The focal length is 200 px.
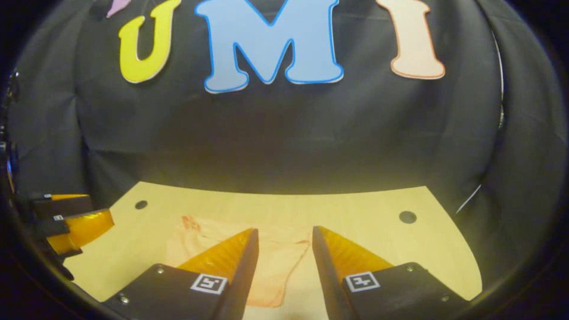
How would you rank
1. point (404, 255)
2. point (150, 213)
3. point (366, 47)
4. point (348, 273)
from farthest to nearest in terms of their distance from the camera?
point (150, 213), point (366, 47), point (404, 255), point (348, 273)

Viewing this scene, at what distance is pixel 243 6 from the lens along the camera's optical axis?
329 millimetres

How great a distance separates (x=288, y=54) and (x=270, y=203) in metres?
0.466

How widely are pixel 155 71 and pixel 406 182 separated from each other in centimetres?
89.2

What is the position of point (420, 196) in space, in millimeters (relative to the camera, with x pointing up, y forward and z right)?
(-146, 500, 442)

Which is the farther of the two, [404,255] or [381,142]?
[381,142]

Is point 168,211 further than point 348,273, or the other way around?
point 168,211

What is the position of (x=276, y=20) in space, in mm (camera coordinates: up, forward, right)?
(388, 352, -21)

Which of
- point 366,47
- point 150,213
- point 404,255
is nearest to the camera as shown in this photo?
point 404,255

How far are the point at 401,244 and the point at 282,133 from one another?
450mm

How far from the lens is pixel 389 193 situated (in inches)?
21.42

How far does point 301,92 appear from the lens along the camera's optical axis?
0.444 m

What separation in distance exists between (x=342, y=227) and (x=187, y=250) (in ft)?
1.254

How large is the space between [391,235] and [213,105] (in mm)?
598

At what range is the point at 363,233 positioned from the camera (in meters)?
0.416

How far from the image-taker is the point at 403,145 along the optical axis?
486mm

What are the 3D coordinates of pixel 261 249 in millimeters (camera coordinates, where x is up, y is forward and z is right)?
(-231, 385, -52)

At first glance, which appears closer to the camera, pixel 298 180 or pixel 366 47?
pixel 366 47

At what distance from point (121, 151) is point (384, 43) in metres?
0.997

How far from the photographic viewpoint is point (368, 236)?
15.80 inches

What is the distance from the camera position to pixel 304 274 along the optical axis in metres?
0.323

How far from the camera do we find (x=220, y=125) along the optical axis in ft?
1.628

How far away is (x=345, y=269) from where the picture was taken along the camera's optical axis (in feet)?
0.283
